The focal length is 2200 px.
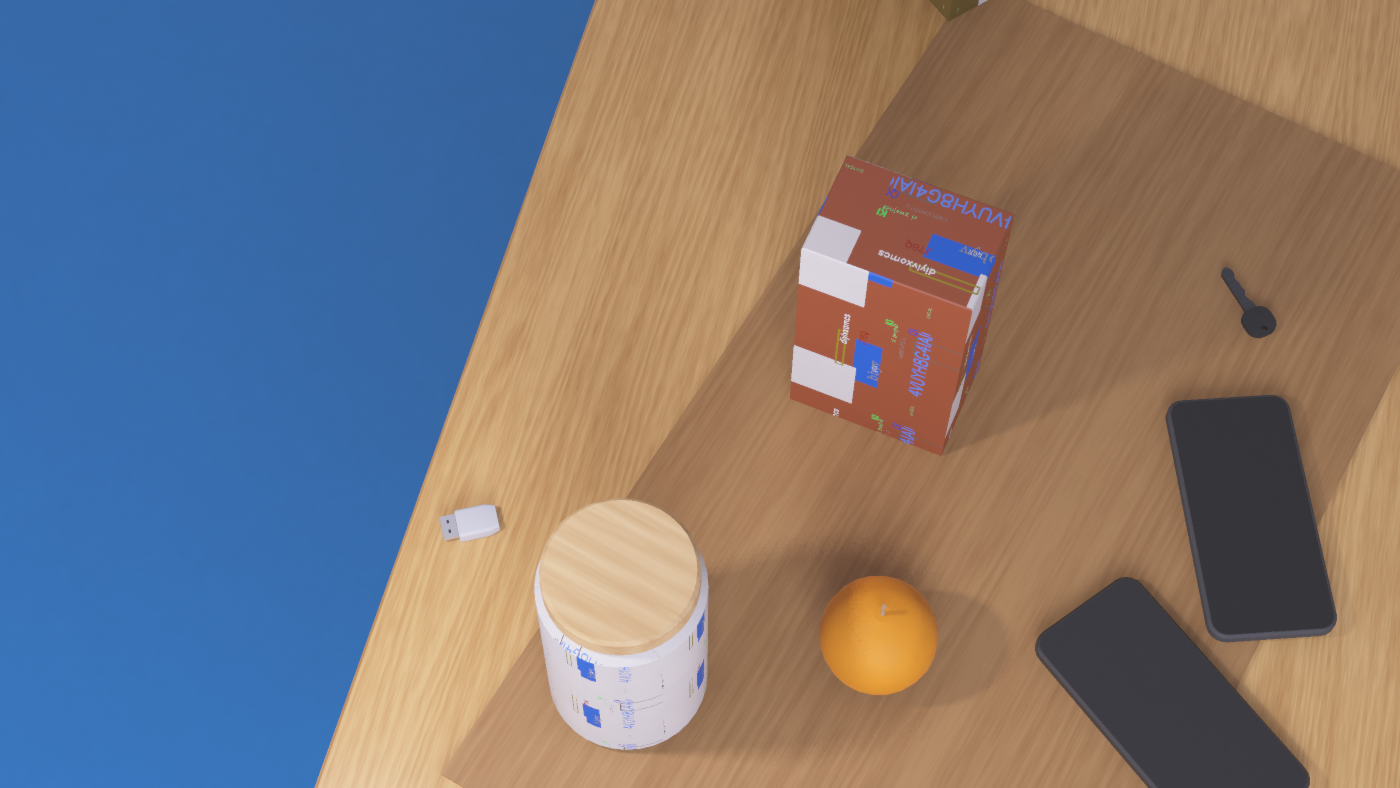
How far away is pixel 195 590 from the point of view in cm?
205.7

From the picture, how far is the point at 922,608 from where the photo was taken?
1.174 meters

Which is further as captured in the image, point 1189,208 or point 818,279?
point 1189,208

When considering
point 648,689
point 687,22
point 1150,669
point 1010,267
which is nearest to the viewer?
point 648,689

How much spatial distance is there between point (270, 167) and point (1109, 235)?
117.6cm

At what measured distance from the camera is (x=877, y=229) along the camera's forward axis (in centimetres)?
115.1

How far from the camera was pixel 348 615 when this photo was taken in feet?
6.709

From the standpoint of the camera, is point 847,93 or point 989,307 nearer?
point 989,307

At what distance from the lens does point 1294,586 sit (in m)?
1.226

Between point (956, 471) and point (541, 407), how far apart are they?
0.245 metres

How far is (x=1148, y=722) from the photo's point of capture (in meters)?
1.188

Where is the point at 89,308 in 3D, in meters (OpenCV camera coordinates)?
(-0.612, -0.086, 2.203)

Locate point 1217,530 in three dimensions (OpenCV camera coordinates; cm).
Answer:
(29.3, 7.7, 124.3)

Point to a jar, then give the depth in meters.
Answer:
[624,622], 1.067 meters

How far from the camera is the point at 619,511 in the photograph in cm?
109.5

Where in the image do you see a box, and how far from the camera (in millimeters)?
[895,303], 1153 millimeters

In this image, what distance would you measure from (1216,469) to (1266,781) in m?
0.186

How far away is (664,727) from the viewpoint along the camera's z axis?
3.830 feet

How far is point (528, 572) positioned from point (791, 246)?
0.871 ft
